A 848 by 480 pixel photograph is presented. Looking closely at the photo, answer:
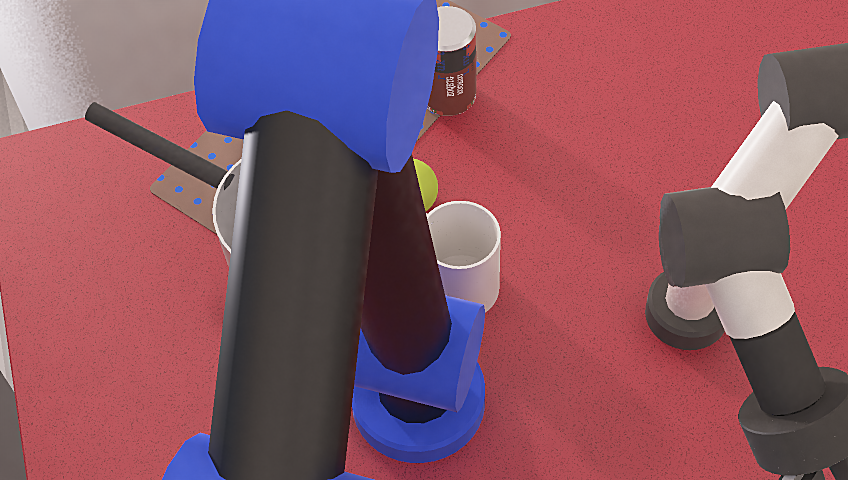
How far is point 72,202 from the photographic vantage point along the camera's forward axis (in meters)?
1.53

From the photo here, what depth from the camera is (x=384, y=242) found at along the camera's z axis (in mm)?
935

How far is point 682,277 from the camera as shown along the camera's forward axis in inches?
35.93

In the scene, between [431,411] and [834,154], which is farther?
[834,154]

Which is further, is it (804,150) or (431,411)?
(431,411)

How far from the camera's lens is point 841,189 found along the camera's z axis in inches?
59.16

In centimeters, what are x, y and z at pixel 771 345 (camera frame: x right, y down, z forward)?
(23.8, 7.2, 92.7)

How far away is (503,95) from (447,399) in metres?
0.48

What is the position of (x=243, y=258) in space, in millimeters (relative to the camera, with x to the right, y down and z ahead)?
(-100, 10, 748)

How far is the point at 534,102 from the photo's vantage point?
158.5 cm

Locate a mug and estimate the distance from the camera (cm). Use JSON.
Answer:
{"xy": [466, 245], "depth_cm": 145.1}

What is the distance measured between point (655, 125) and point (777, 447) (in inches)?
26.72

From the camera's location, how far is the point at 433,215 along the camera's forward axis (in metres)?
1.38

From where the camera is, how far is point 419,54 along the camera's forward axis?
30.09 inches

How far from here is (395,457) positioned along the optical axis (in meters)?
1.34

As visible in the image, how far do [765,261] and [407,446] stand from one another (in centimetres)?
51.2

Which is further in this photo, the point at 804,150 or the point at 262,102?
the point at 804,150

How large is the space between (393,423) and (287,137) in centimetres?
63.6
